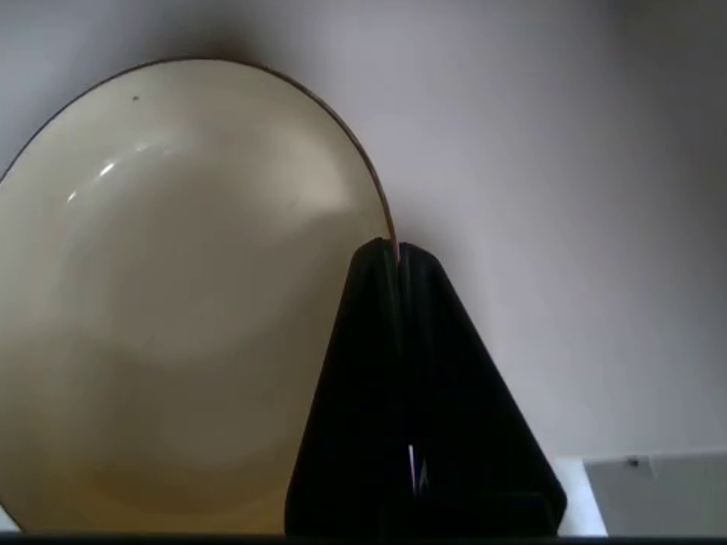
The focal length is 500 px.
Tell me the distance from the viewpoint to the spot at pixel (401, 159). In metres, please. 0.203 metres
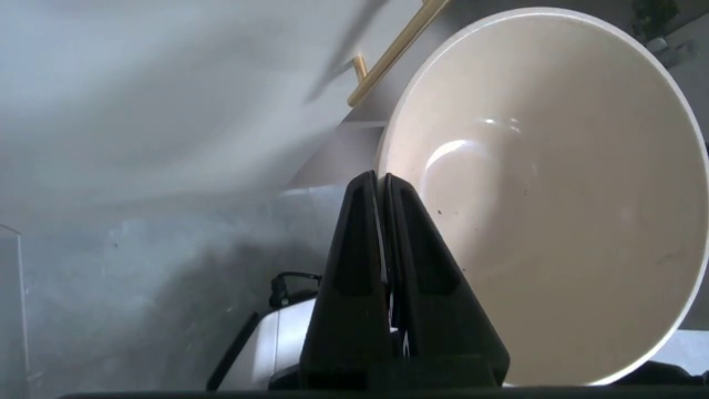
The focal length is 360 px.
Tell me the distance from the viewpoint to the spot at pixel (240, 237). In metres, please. 0.807 metres
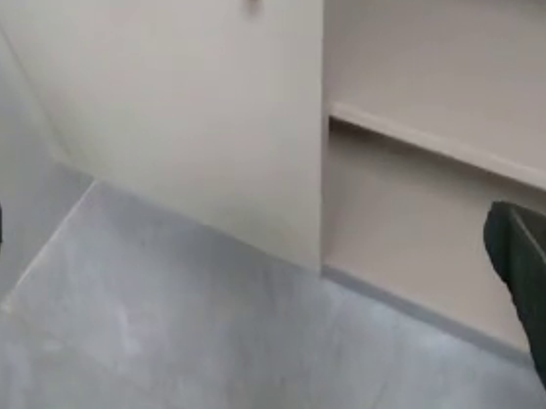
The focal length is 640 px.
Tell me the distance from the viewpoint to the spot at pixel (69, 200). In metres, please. 1.018 metres
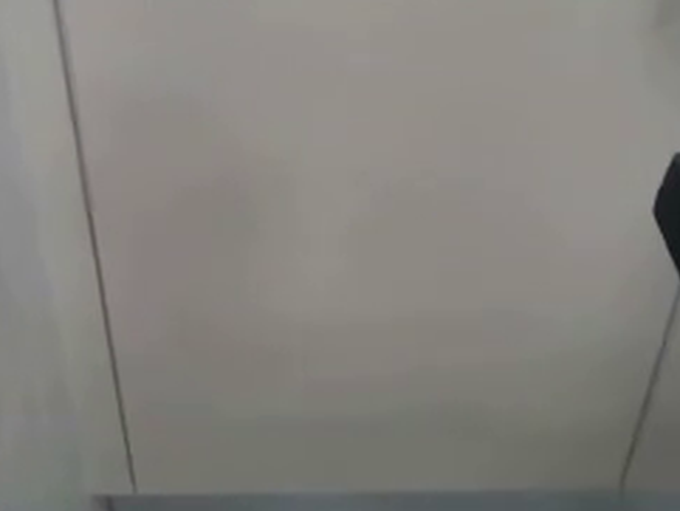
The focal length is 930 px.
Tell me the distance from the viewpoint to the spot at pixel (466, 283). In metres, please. 0.781 metres
